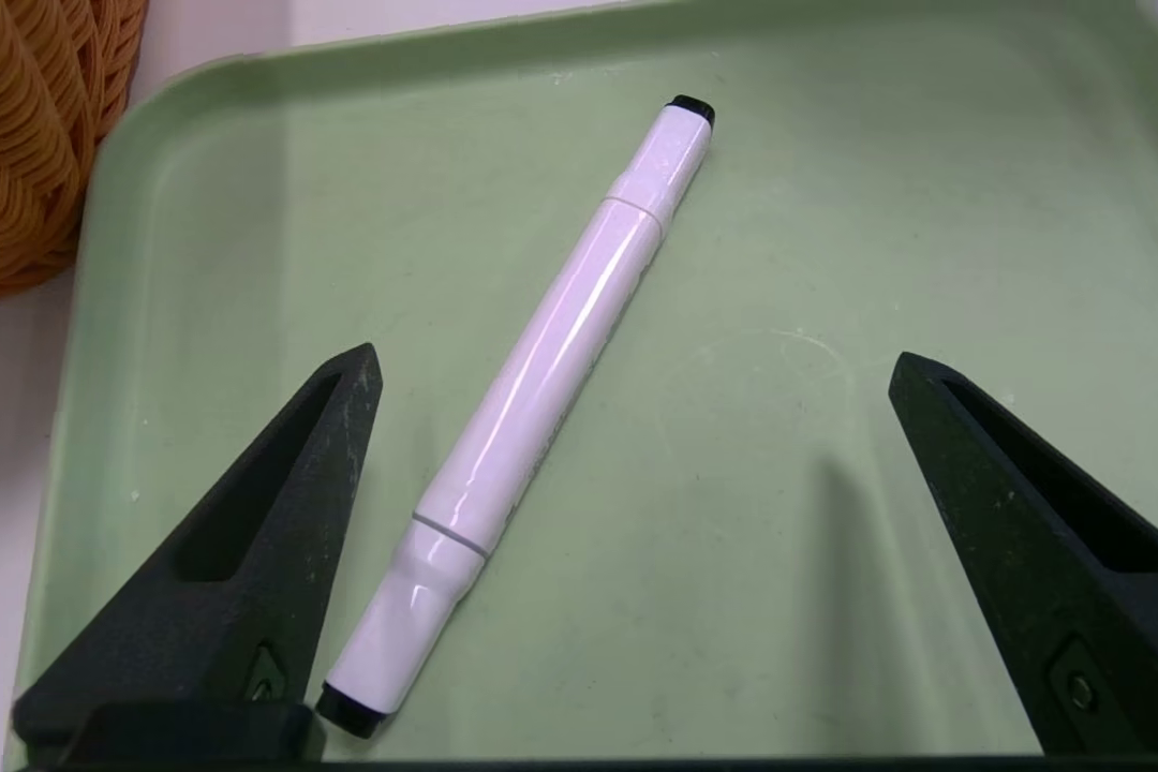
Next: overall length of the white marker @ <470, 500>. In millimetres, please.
151 mm
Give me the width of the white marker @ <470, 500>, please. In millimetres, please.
16 mm
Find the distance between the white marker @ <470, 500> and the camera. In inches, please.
5.1 in
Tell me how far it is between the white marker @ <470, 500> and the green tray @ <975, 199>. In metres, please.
0.141 m
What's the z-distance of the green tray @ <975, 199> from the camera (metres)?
0.168 m
